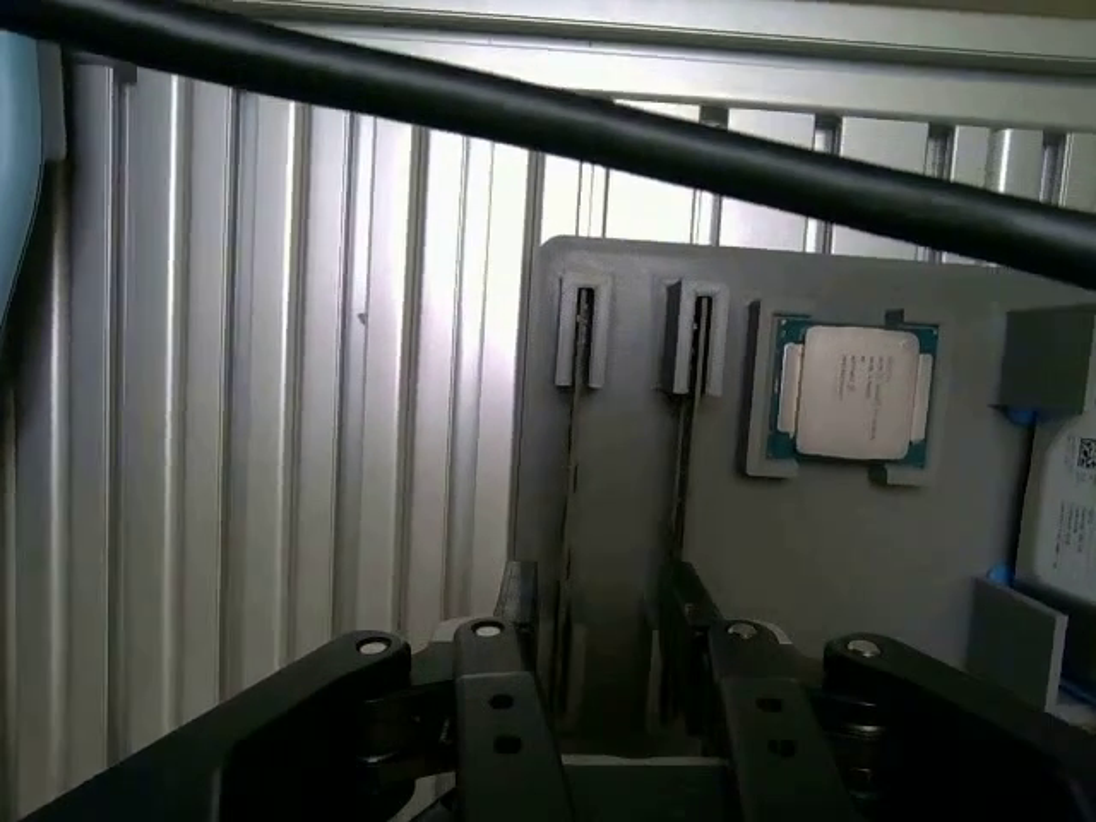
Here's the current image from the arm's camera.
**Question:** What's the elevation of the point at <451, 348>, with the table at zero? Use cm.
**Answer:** 0.0 cm

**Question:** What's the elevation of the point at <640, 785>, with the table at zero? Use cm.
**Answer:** 16.3 cm

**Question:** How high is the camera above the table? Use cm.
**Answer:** 23.6 cm

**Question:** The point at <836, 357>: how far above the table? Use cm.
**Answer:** 2.1 cm

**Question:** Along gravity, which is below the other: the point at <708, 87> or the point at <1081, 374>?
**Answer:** The point at <708, 87>

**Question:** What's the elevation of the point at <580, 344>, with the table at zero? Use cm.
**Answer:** 3.1 cm

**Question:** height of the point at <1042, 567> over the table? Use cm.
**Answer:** 2.6 cm

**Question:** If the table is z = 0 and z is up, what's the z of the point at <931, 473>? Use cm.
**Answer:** 1.8 cm

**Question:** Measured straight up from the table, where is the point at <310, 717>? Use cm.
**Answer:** 15.2 cm

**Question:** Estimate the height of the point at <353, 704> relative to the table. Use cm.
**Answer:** 14.6 cm

